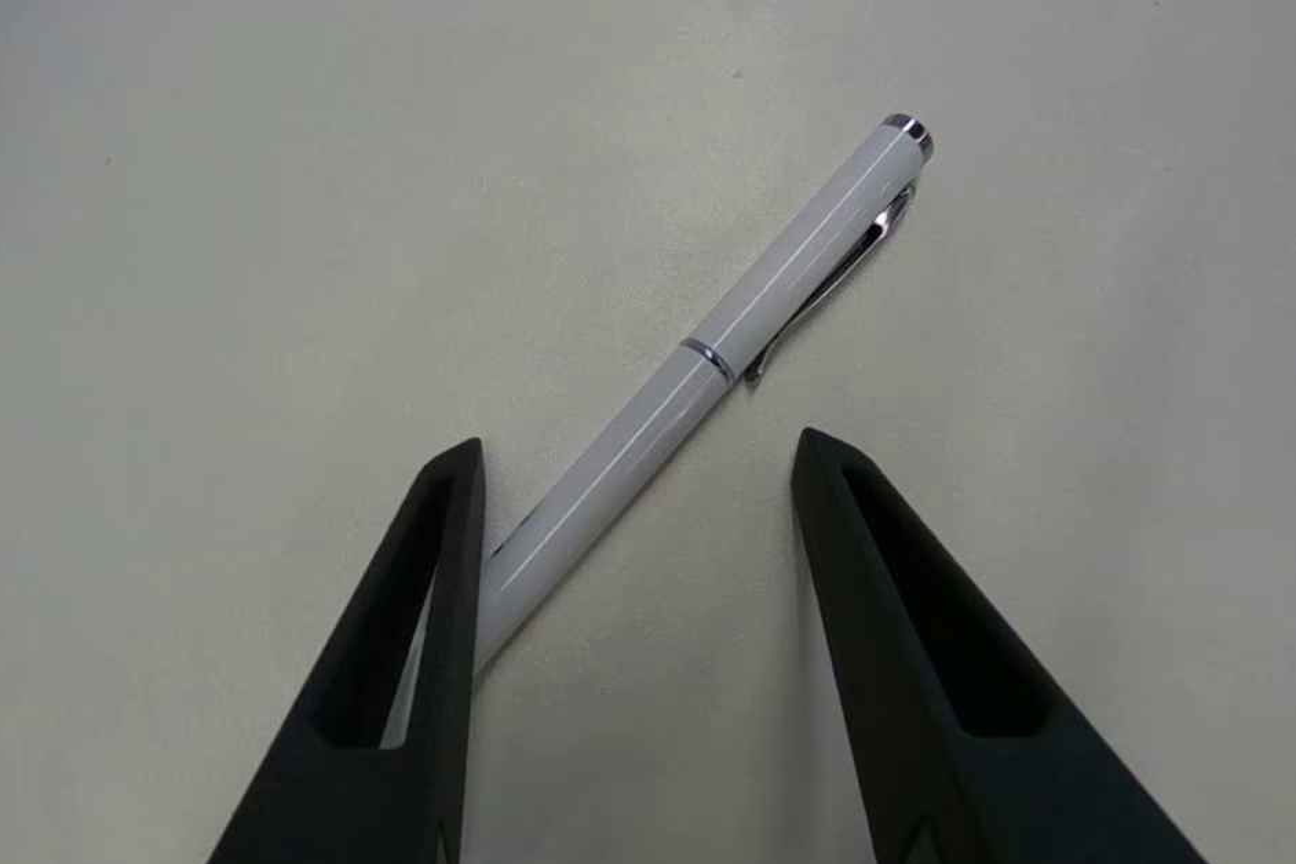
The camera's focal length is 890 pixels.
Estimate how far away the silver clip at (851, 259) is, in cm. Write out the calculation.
True size: about 3.6 cm
Opposite edges: (745, 380), (913, 191)
Size in the image = sqrt((913 - 745)^2 + (380 - 191)^2) = 253 px
Distance = focal length * true size / size in the image = 890 * 3.6 / 253 = 12.7 cm
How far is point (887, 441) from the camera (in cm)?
12.0
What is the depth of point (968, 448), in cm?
11.9
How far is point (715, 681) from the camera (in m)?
0.12
